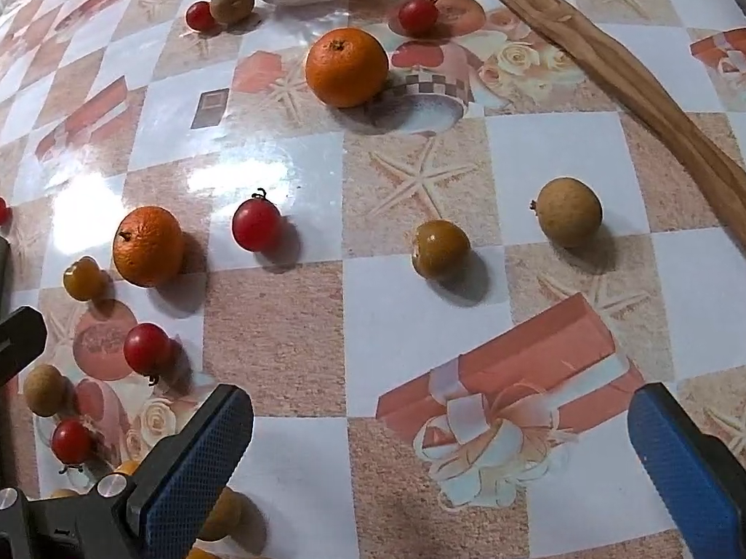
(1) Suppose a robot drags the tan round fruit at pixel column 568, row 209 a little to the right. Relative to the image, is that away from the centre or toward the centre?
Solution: Away from the centre.
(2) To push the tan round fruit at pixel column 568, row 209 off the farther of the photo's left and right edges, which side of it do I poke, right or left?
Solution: Right.
